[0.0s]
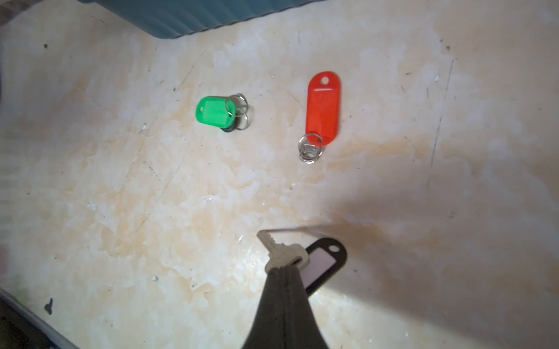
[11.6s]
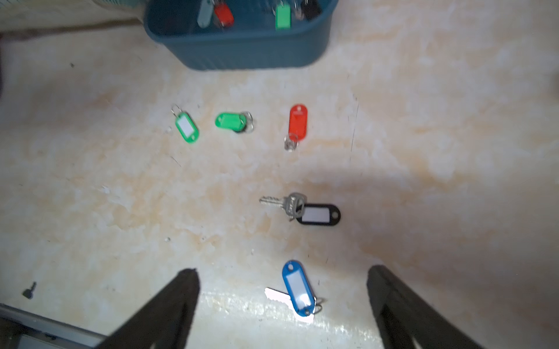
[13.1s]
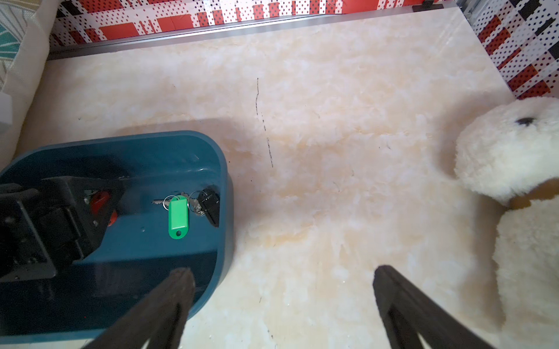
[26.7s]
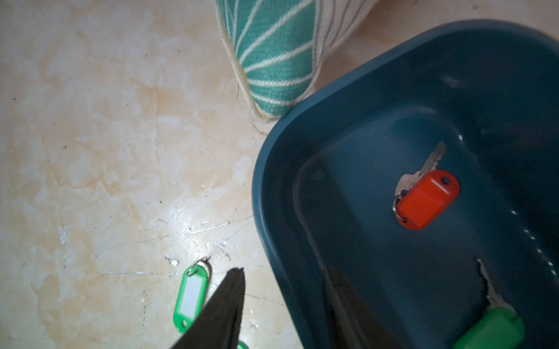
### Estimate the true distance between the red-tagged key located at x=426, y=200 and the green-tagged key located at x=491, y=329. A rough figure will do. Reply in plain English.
Between the red-tagged key located at x=426, y=200 and the green-tagged key located at x=491, y=329, the distance is 82 mm.

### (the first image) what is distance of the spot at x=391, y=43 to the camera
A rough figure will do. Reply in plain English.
The distance from the camera to the spot at x=391, y=43 is 124 mm.

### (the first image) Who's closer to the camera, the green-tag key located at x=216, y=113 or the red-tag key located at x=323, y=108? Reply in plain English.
Between the green-tag key located at x=216, y=113 and the red-tag key located at x=323, y=108, the one closer to the camera is the red-tag key.

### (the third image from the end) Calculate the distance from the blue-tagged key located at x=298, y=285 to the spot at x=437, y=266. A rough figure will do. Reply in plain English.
Straight-line distance, the blue-tagged key located at x=298, y=285 to the spot at x=437, y=266: 132 mm.

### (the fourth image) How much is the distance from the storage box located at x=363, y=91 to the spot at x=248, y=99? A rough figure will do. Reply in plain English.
As the crow flies, the storage box located at x=363, y=91 to the spot at x=248, y=99 is 68 mm.

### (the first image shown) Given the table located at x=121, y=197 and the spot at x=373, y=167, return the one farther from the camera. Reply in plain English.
Out of the table located at x=121, y=197 and the spot at x=373, y=167, the one further from the camera is the table located at x=121, y=197.

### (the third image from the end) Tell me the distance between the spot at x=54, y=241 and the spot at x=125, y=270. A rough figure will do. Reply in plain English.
Between the spot at x=54, y=241 and the spot at x=125, y=270, the distance is 130 mm.

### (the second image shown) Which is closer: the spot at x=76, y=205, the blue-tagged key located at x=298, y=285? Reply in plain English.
The nearer to the camera, of the spot at x=76, y=205 and the blue-tagged key located at x=298, y=285, is the blue-tagged key located at x=298, y=285.

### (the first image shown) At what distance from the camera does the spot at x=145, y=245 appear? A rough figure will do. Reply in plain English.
Relative to the camera, the spot at x=145, y=245 sits at a depth of 196 mm.

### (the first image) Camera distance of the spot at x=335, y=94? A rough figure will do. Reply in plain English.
From where the picture was taken, the spot at x=335, y=94 is about 133 mm away.

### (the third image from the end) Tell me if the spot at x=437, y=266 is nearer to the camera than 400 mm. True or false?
True

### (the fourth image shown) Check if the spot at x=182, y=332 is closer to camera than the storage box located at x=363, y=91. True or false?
False

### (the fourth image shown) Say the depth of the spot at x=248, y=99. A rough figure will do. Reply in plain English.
The spot at x=248, y=99 appears at a camera distance of 110 mm.

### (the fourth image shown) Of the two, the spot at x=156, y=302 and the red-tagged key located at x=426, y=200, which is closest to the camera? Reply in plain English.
Of the two, the spot at x=156, y=302 and the red-tagged key located at x=426, y=200, the one nearest the camera is the red-tagged key located at x=426, y=200.

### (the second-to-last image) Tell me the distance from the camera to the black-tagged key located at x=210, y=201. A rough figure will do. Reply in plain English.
The black-tagged key located at x=210, y=201 sits 241 mm from the camera.

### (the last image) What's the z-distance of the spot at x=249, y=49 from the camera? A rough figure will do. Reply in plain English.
The range from the camera to the spot at x=249, y=49 is 97 mm.

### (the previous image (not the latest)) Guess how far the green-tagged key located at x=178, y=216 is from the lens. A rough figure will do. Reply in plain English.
The range from the camera to the green-tagged key located at x=178, y=216 is 237 mm.

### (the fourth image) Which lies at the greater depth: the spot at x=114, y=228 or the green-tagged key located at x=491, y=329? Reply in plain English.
Between the spot at x=114, y=228 and the green-tagged key located at x=491, y=329, the one lying at greater depth is the spot at x=114, y=228.

